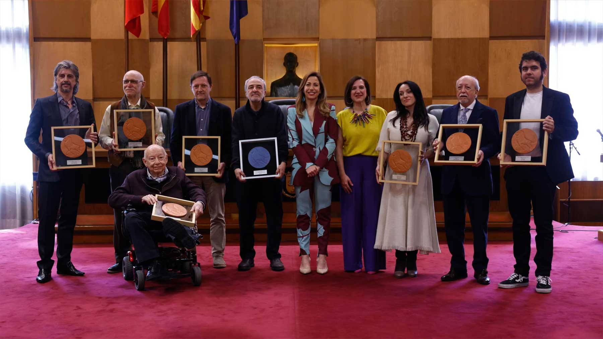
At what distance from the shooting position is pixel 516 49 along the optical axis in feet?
22.0

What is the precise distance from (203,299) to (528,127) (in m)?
2.29

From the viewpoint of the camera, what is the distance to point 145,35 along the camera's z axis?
6.67 meters

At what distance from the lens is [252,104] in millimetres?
3949

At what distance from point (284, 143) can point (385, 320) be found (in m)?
1.67

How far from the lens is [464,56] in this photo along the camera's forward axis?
22.0 feet

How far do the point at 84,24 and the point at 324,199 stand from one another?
4.66 m

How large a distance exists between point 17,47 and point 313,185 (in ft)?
17.6

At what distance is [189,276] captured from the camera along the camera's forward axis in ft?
11.8

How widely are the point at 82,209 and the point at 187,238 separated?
7.83ft

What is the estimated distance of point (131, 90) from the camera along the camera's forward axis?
12.6 feet

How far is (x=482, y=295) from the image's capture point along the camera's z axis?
3.21 m

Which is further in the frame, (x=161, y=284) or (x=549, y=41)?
(x=549, y=41)

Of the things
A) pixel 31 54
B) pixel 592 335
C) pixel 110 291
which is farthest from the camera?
pixel 31 54

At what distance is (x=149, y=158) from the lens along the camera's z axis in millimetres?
3479

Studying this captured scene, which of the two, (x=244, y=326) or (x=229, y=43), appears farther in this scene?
(x=229, y=43)

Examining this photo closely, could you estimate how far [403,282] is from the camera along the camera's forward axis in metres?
3.57

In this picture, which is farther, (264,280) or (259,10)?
(259,10)

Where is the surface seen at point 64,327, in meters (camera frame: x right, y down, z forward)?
(-1.22, 0.81, 2.65)

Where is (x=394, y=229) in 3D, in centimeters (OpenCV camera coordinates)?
(66, 42, 364)

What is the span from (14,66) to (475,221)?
21.1 feet

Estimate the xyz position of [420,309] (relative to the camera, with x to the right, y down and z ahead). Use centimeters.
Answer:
(68, 80, 292)

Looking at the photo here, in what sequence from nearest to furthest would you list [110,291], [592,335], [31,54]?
[592,335], [110,291], [31,54]
